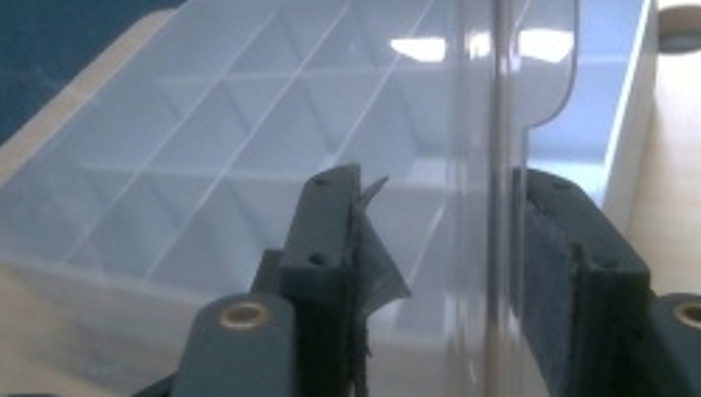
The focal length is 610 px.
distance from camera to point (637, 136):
24.9 cm
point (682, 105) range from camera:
30.1 cm
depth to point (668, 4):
35.6 cm
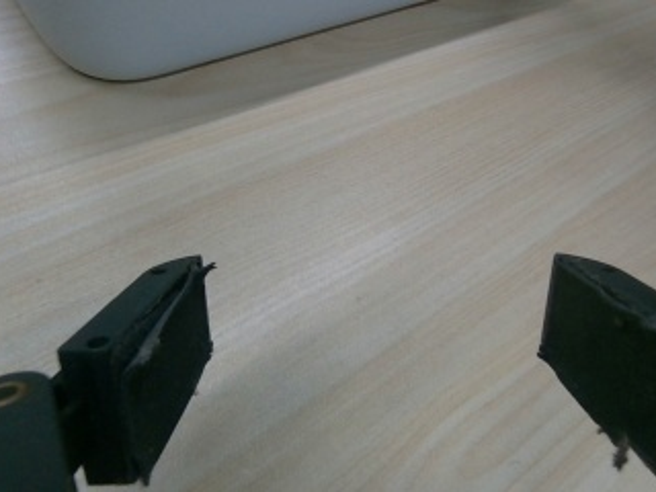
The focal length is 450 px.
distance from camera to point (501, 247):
18.0 cm
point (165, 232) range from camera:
15.4 cm
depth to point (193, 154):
17.2 cm
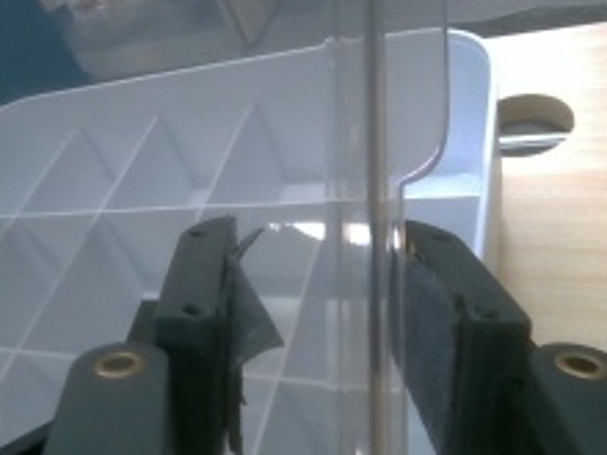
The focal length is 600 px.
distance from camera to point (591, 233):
26.7 cm
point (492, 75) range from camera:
22.7 cm
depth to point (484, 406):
7.7 cm
